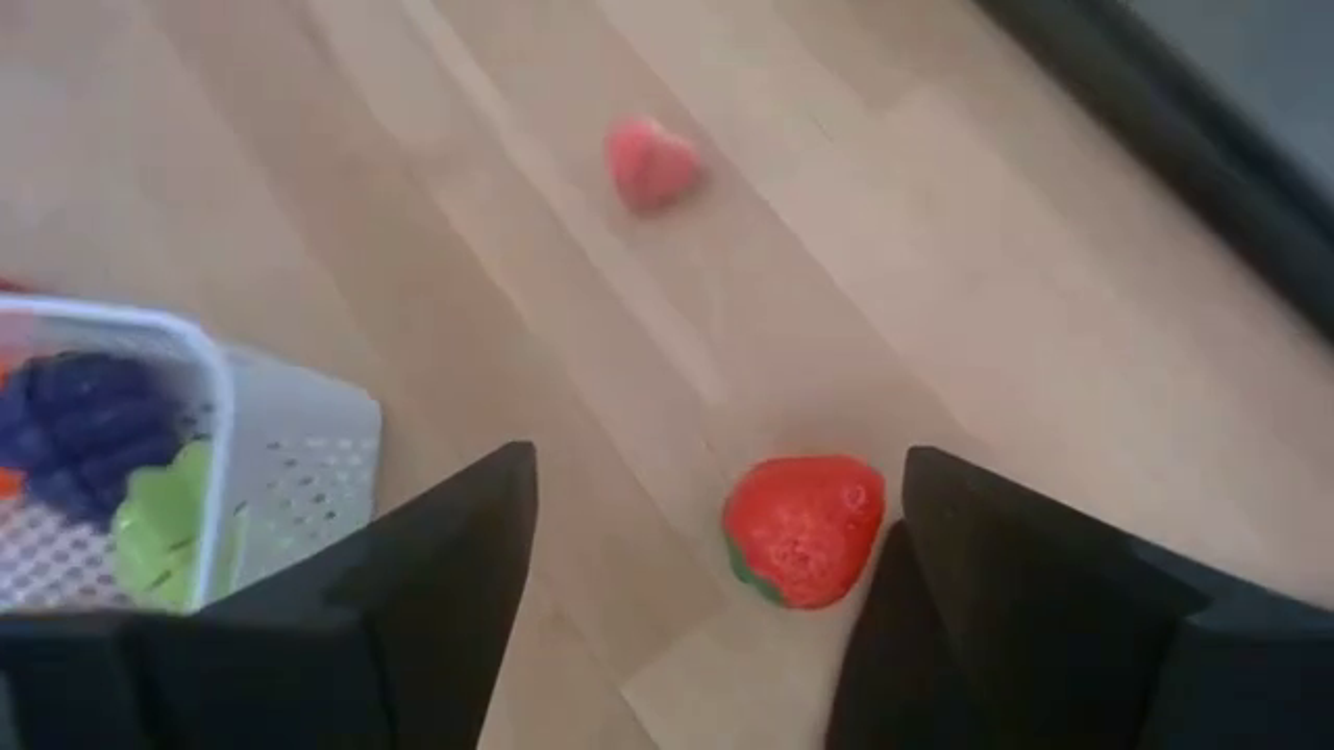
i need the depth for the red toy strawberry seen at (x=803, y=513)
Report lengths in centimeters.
18.6 centimeters
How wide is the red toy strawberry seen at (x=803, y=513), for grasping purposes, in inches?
1.6 inches
